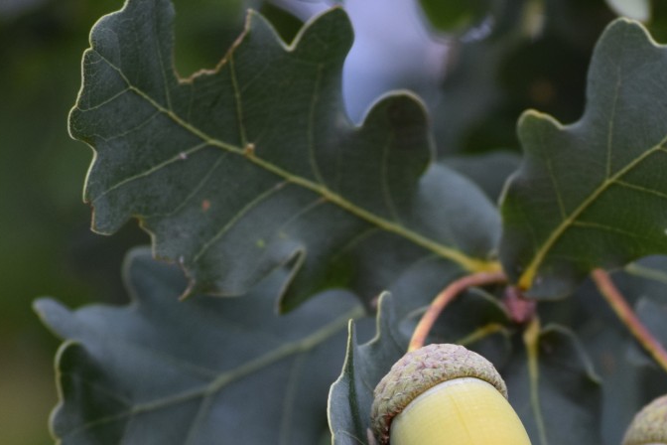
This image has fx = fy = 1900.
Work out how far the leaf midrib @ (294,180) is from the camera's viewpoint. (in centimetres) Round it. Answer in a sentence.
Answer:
The estimated depth of the leaf midrib @ (294,180) from the camera is 27 centimetres.
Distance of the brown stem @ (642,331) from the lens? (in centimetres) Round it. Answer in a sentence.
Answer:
In this image, the depth of the brown stem @ (642,331) is roughly 27 centimetres.
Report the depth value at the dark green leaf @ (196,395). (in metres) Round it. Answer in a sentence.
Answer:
The estimated depth of the dark green leaf @ (196,395) from the camera is 0.29 metres.
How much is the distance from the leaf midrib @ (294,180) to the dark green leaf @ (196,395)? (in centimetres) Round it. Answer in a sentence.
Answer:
Between the leaf midrib @ (294,180) and the dark green leaf @ (196,395), the distance is 4 centimetres.
